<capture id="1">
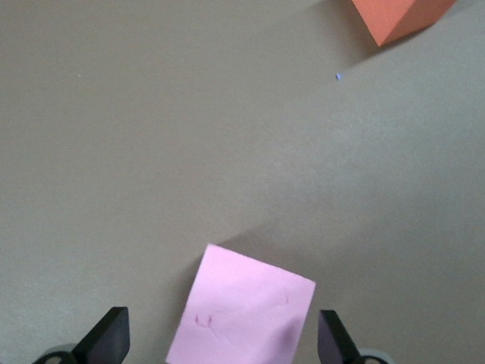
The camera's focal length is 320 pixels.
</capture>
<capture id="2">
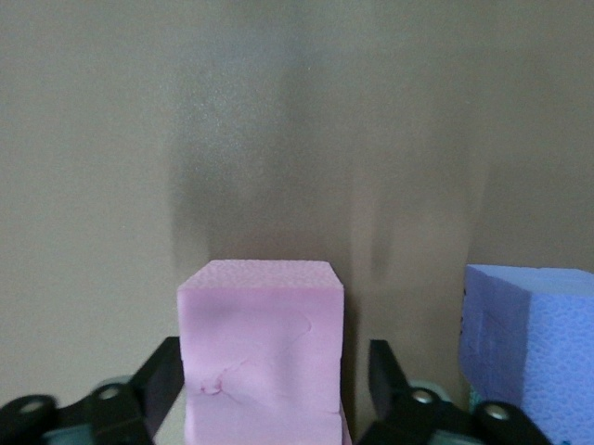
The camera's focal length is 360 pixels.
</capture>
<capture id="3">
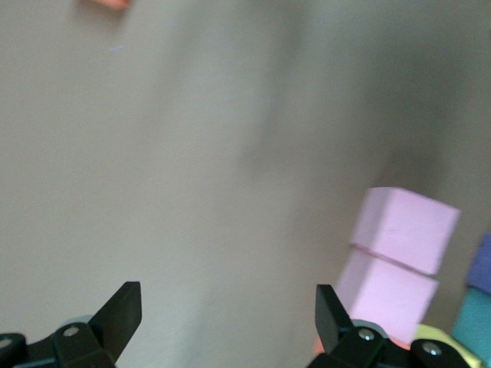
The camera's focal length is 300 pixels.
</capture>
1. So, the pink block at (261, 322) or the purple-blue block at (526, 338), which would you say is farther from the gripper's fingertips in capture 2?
The purple-blue block.
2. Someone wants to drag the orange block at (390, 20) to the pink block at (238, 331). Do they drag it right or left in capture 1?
Left.
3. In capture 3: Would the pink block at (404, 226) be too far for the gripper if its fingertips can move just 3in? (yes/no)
Yes.
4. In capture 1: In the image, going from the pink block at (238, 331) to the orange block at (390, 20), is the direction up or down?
Up.
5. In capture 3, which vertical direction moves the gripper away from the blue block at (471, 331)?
Up.
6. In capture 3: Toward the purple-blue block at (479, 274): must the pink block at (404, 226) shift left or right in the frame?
Right.
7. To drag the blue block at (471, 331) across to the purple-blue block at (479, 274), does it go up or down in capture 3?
Up.
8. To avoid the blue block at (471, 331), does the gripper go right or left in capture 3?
Left.
